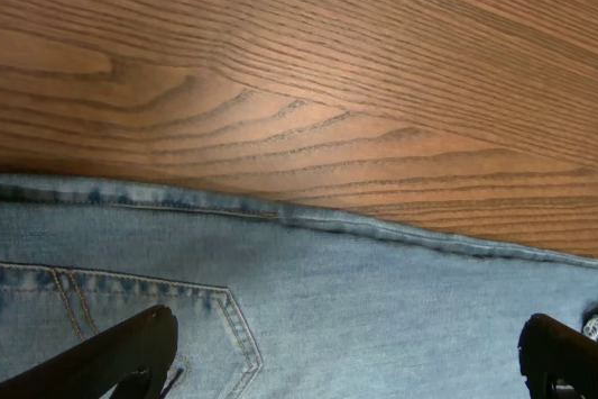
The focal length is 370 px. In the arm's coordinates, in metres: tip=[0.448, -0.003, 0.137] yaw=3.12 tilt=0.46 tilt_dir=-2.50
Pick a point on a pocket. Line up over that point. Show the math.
Pocket: pixel (56, 304)
Going straight down, the gripper lands at: (265, 212)
Offset right in the picture ≈ -0.114 m
Offset up in the picture ≈ -0.042 m
Picture right, in the arm's axes = (cos(yaw), sin(yaw)) = (cos(3.12), sin(3.12)) = (-1.000, 0.022)
Picture up, in the arm's axes = (-sin(yaw), cos(yaw)) = (-0.022, -1.000)
Move = offset right · picture right + offset up · picture up = -0.114 · (-1.000, 0.022) + (-0.042) · (-0.022, -1.000) = (0.115, 0.039) m
New position = tip + move = (0.448, -0.003) + (0.115, 0.039) = (0.563, 0.036) m
Length of the move = √(0.115² + 0.039²) = 0.121 m
Lined up before moving (within 0.02 m)? 0.121 ≥ 0.02, so no
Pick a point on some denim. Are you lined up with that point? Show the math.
Denim: pixel (336, 304)
Going straight down, the gripper lands at: (265, 212)
Offset right in the picture ≈ 0.047 m
Offset up in the picture ≈ -0.070 m
Picture right, in the arm's axes = (cos(yaw), sin(yaw)) = (cos(3.12), sin(3.12)) = (-1.000, 0.022)
Picture up, in the arm's axes = (-sin(yaw), cos(yaw)) = (-0.022, -1.000)
Move = offset right · picture right + offset up · picture up = 0.047 · (-1.000, 0.022) + (-0.070) · (-0.022, -1.000) = (-0.045, 0.071) m
New position = tip + move = (0.448, -0.003) + (-0.045, 0.071) = (0.403, 0.068) m
Length of the move = √((-0.045)² + 0.071²) = 0.084 m
Lined up (within 0.02 m)? 0.084 ≥ 0.02, so no
